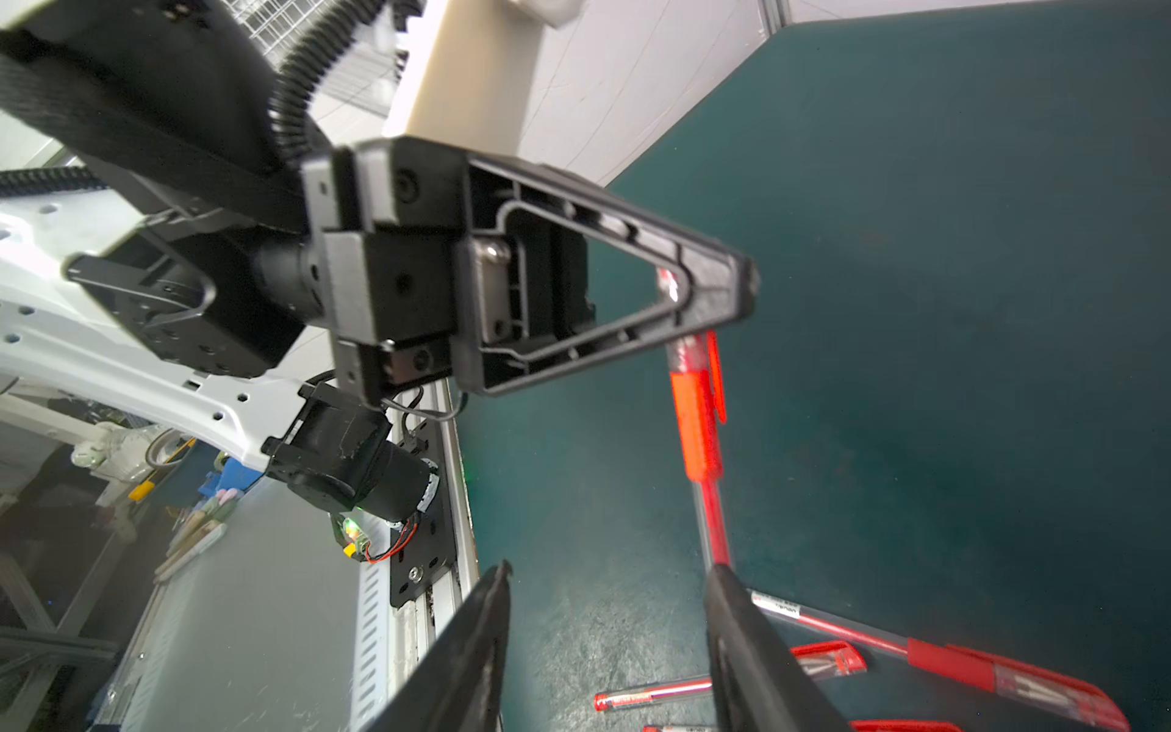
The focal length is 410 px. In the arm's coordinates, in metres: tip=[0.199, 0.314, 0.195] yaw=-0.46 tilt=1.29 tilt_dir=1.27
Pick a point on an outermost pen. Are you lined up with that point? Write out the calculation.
Outermost pen: at (1063, 695)
Spot straight below the gripper: (769, 706)
Gap right in the picture ≈ 0.115 m
Gap up in the picture ≈ -0.003 m
Picture right, in the arm's axes = (cos(yaw), sin(yaw)) = (cos(-0.46), sin(-0.46)) = (0.896, -0.444)
Picture up, in the arm's axes = (-sin(yaw), cos(yaw)) = (0.444, 0.896)
Move = gap right × picture right + gap up × picture up = 0.115 × (0.896, -0.444) + (-0.003) × (0.444, 0.896) = (0.102, -0.054) m
Goal = tip + move = (0.199, 0.314) + (0.102, -0.054) = (0.301, 0.260) m
Distance to move = √(0.102² + (-0.054)²) = 0.115 m
Lined up (within 0.02 m)? 0.115 ≥ 0.02, so no
